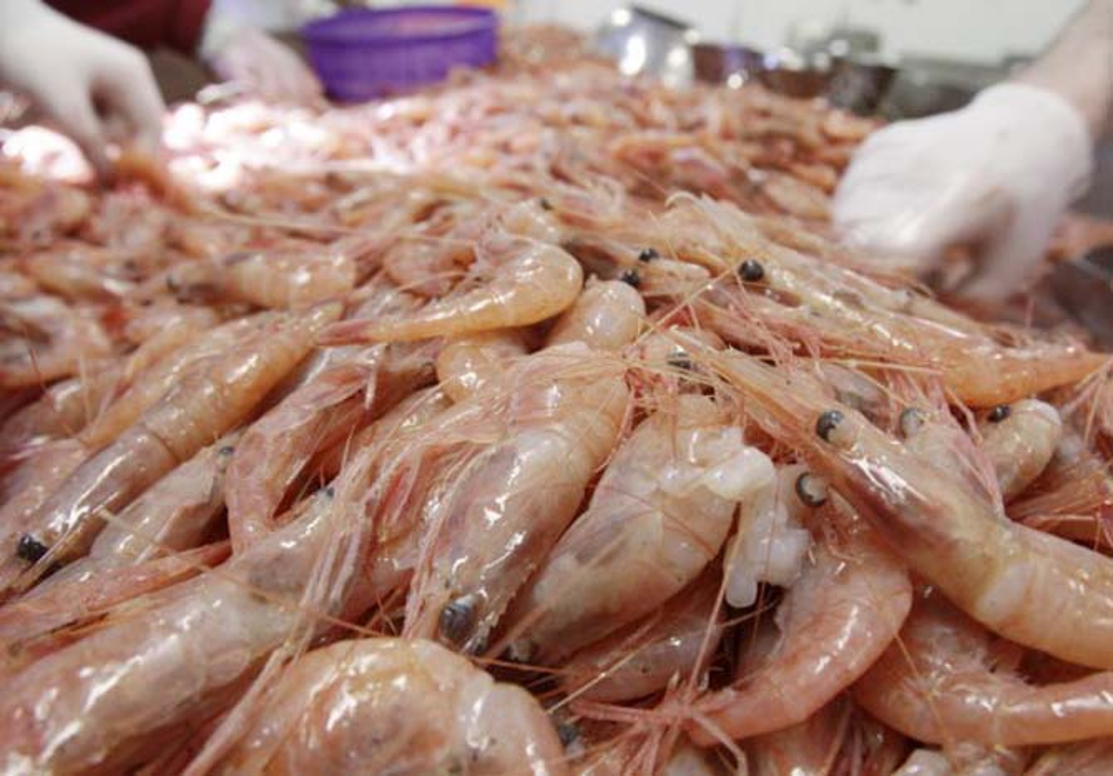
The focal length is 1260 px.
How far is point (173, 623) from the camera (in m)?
0.296
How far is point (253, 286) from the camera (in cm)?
42.3
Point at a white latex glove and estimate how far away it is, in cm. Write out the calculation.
Position in the image: (969, 186)
Endpoints: (836, 223), (1088, 150)
Apparent size = sqrt((1088 - 836)**2 + (223 - 150)**2) = 262 px
Physical size ~ 10.7 cm
Depth = focal length * physical size / apparent size = 1260 * 10.7 / 262 = 51.5 cm
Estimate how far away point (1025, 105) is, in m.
0.515
